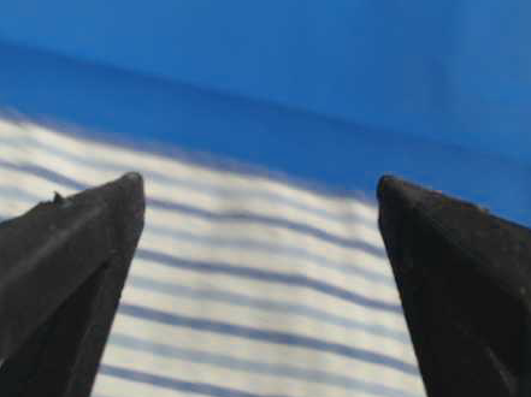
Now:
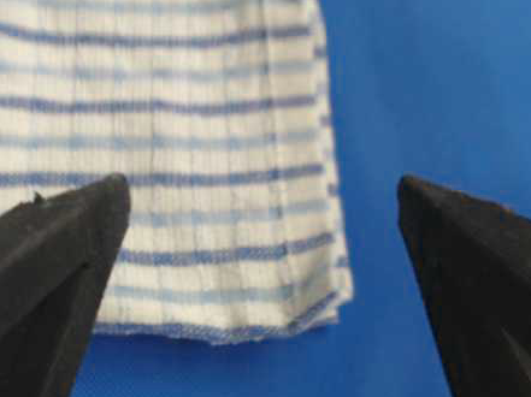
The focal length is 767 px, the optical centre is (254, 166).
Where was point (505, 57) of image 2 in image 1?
out of view
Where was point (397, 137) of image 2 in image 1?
hidden
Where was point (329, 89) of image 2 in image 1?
hidden
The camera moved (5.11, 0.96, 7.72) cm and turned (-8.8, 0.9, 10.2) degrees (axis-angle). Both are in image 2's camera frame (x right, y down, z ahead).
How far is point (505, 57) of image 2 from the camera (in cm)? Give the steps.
In image 1: out of view, so can't triangulate
Depth by eye ≈ 29.1 cm
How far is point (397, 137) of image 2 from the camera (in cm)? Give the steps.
In image 1: hidden, so can't triangulate
Depth by eye ≈ 26.9 cm
